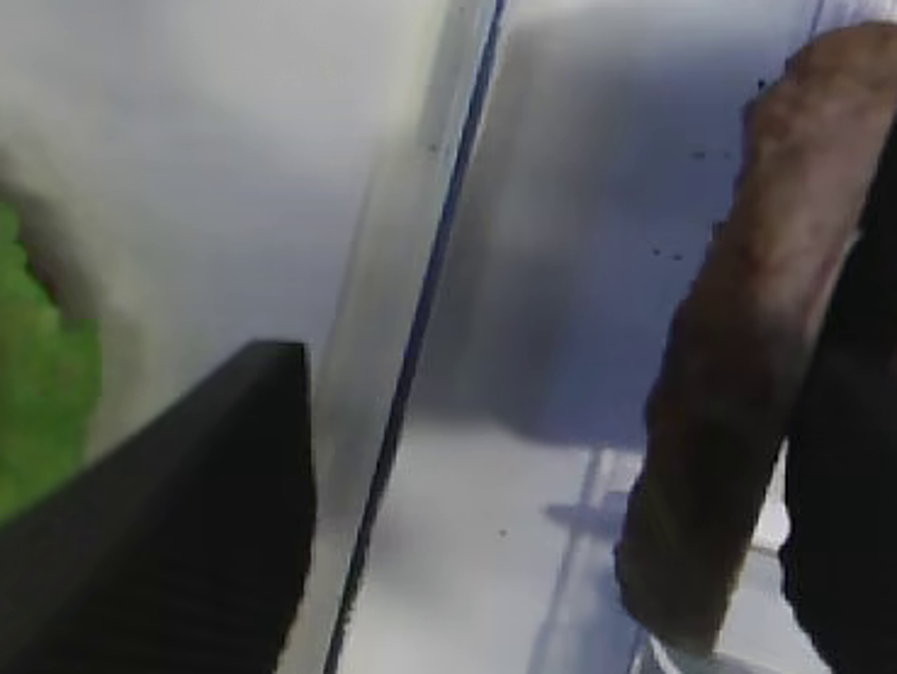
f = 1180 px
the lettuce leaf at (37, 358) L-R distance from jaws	left by 0.098 metres
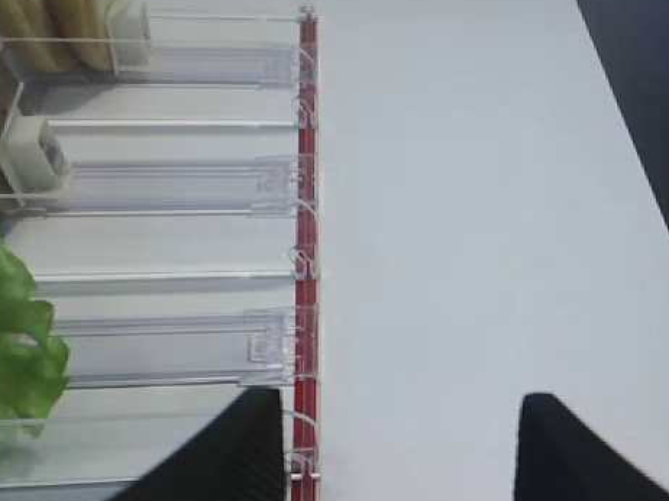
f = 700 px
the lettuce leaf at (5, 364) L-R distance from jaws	left by 0.147 metres
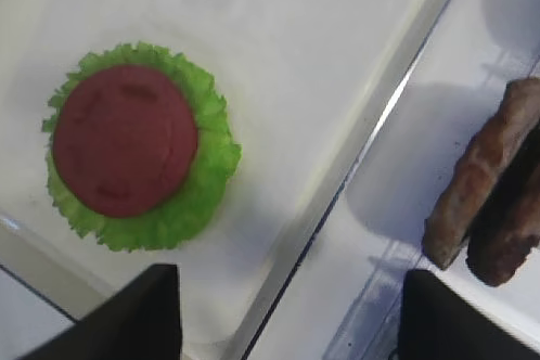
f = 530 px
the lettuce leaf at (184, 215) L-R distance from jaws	left by 0.061 metres
